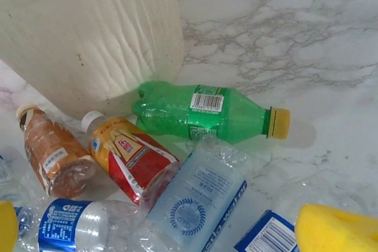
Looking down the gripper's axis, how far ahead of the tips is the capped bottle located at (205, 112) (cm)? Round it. 18
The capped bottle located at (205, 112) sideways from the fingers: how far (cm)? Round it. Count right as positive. 5
